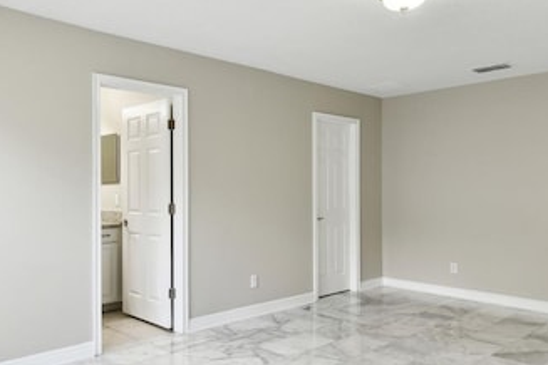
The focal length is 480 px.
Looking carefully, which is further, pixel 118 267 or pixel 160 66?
pixel 118 267

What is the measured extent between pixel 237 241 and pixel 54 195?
1.94 m

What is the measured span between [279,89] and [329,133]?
1.11m

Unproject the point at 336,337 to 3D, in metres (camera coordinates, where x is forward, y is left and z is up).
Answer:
(4.34, -0.50, -1.35)

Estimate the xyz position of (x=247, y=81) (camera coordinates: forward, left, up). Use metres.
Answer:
(4.88, 0.30, 1.01)

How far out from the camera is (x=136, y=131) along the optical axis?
464 cm

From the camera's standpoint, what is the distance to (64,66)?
133 inches

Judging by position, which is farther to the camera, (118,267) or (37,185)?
(118,267)

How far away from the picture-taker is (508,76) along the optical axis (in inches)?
229

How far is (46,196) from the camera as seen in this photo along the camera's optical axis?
10.6 feet

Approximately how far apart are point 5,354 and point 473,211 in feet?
17.0

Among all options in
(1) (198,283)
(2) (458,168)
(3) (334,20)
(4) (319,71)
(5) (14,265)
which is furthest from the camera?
(2) (458,168)

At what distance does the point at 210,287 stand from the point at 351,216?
247cm

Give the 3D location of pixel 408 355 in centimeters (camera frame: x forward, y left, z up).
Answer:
(395, -100, -134)

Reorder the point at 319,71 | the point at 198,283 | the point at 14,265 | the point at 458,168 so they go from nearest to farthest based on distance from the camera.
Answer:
the point at 14,265, the point at 198,283, the point at 319,71, the point at 458,168

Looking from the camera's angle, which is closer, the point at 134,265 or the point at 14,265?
the point at 14,265

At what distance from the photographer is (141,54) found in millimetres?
3920

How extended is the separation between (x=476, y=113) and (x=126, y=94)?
403cm

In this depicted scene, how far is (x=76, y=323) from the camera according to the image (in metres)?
3.42

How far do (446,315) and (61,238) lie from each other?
3.92m

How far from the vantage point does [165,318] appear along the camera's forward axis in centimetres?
435

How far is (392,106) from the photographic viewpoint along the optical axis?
6738 millimetres

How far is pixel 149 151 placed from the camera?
4475 mm
